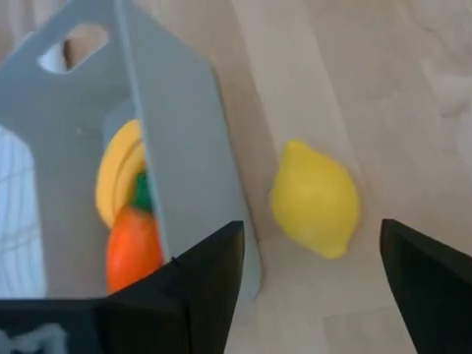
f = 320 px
Is the lemon at [315, 200] left or right of the gripper, and by how much? Reply in plain English.
Answer:
0.5 cm to the right to line up with the lemon at [315, 200].
if the hand moves 7 cm straight ahead, does it still fall short of the lemon at [315, 200]
Answer:
Nope
